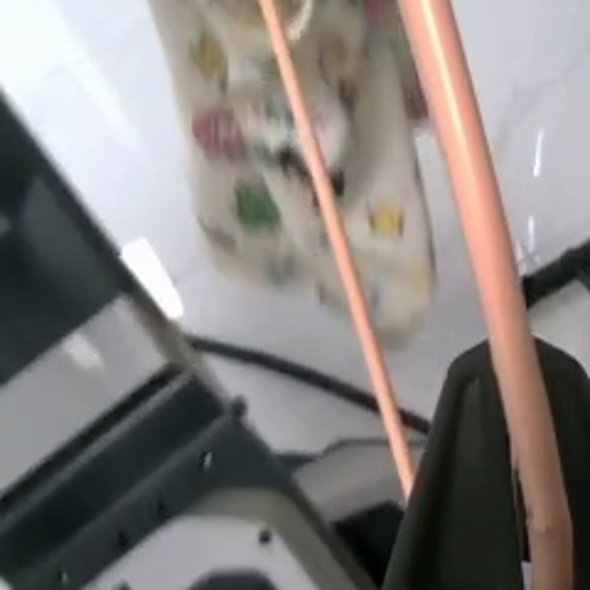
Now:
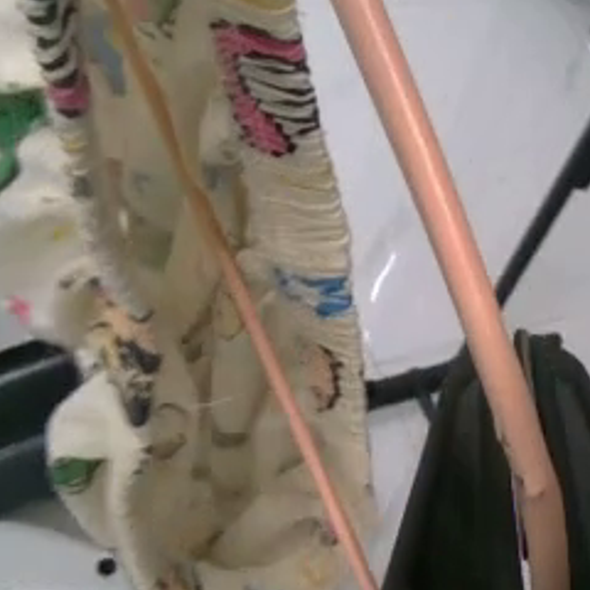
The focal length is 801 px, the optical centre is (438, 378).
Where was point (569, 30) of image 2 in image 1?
out of view
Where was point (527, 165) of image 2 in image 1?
out of view
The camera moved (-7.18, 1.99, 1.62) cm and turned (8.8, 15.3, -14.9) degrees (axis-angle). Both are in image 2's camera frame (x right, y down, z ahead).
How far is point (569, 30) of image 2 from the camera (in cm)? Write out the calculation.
Match in image 1: out of view, so can't triangulate
Estimated depth ≈ 180.9 cm
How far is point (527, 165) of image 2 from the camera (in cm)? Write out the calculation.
Match in image 1: out of view, so can't triangulate
Estimated depth ≈ 157.3 cm
